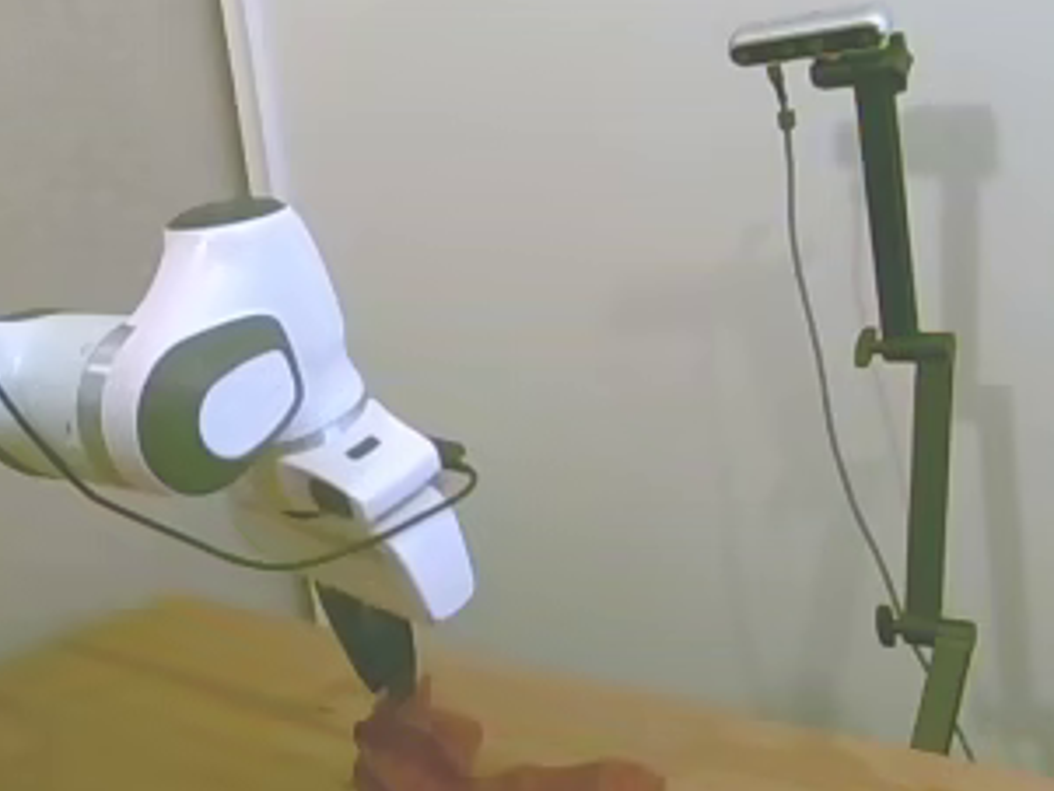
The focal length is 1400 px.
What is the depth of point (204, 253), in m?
0.74
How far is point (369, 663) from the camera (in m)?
0.92
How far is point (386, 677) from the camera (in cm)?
90.6
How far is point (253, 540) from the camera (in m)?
0.93
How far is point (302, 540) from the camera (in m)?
0.88
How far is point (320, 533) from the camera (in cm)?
86.0
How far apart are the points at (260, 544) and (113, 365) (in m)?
0.24
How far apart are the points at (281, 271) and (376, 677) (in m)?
0.31
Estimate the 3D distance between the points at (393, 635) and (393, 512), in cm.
12.9
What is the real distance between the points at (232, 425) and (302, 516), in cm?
13.2
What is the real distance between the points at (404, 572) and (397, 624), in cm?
10.5
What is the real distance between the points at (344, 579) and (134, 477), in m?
0.18
